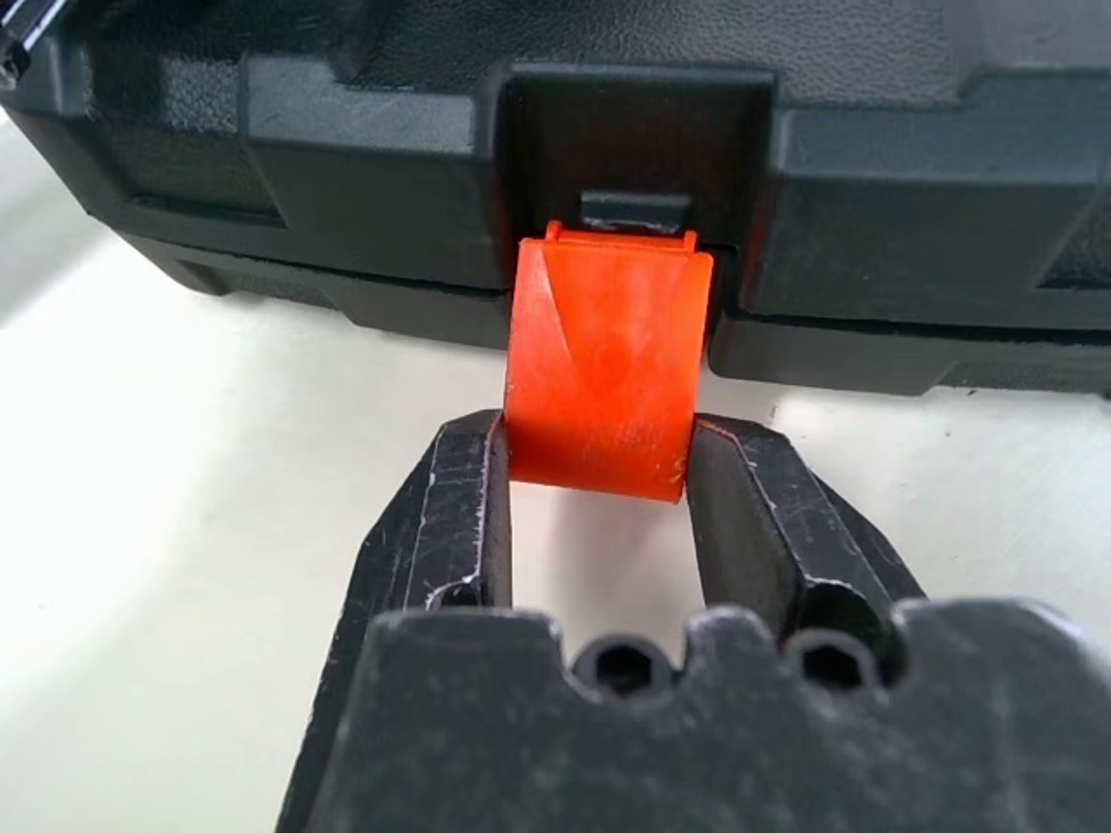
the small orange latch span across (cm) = 3
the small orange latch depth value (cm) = 10
